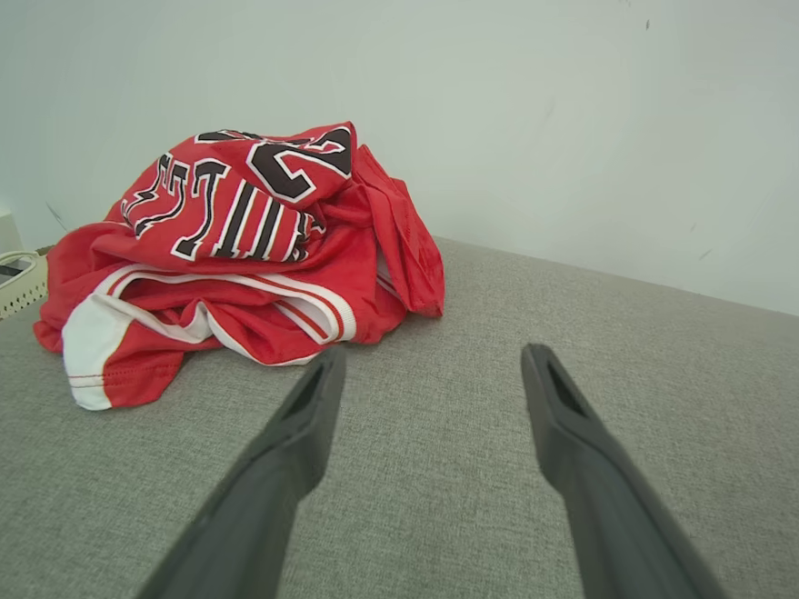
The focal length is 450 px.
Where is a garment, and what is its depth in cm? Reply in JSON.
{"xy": [260, 253], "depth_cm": 23.2}
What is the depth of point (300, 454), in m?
0.079
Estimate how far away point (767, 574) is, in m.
0.186
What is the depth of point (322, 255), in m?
0.266
